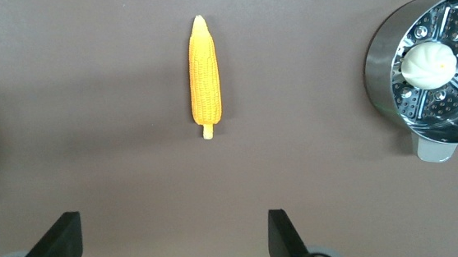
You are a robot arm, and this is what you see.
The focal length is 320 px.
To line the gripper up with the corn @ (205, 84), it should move 2.7 centimetres right and 4.1 centimetres up.
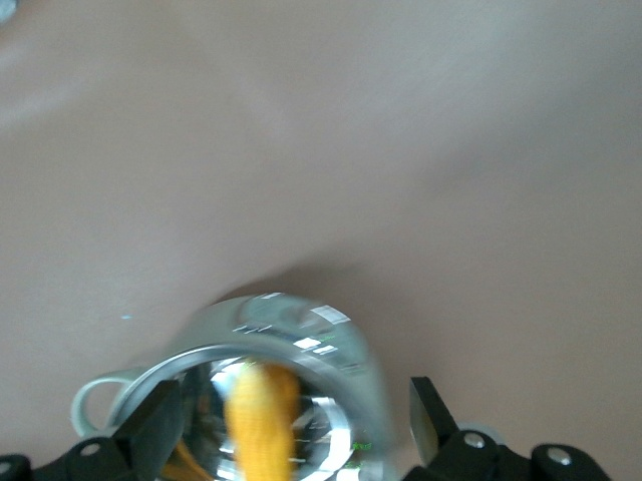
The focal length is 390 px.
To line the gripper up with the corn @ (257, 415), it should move 3.9 centimetres left and 9.0 centimetres down.
